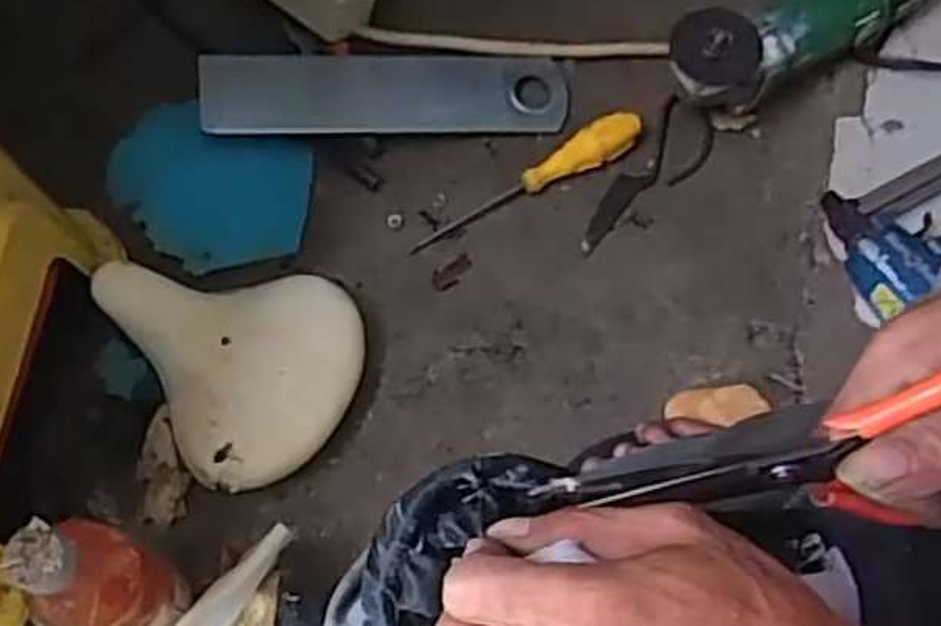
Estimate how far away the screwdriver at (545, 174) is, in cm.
79.5
